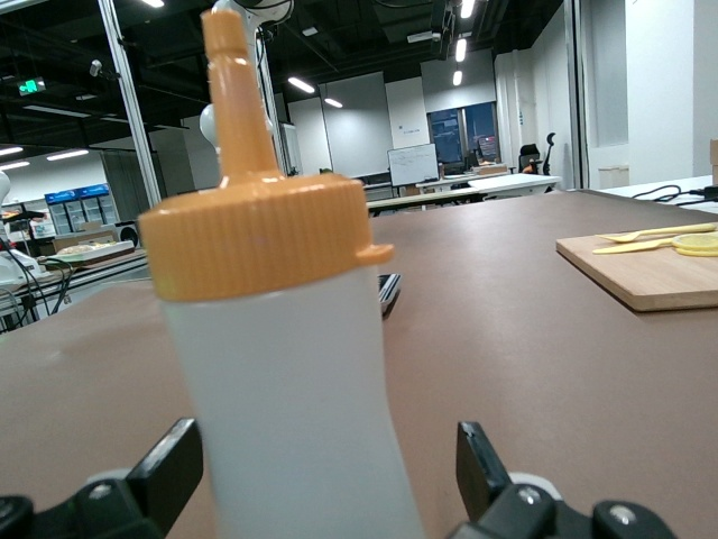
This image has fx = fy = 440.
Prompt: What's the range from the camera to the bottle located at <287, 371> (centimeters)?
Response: approx. 9.4 cm

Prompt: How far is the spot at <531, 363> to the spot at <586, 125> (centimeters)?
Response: approx. 164.9 cm

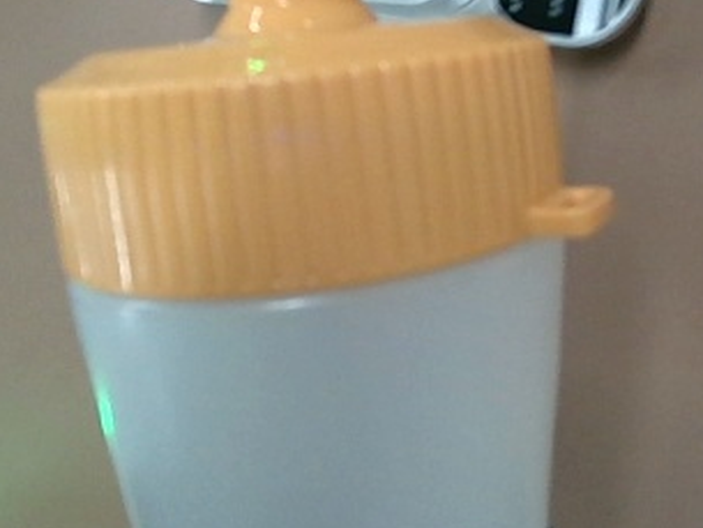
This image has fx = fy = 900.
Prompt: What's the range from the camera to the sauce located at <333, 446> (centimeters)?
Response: approx. 8.1 cm

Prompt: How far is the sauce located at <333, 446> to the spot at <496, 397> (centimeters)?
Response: approx. 1.8 cm

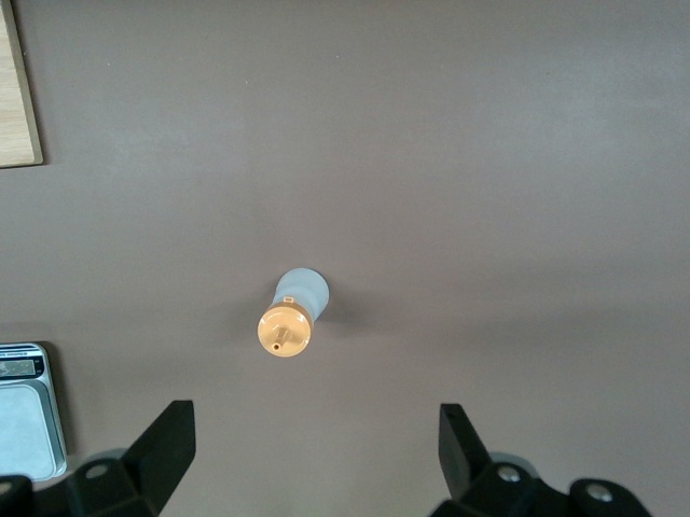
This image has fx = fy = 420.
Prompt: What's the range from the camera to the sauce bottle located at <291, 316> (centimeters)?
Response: approx. 40.8 cm

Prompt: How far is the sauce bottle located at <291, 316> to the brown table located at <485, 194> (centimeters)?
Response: approx. 30.5 cm

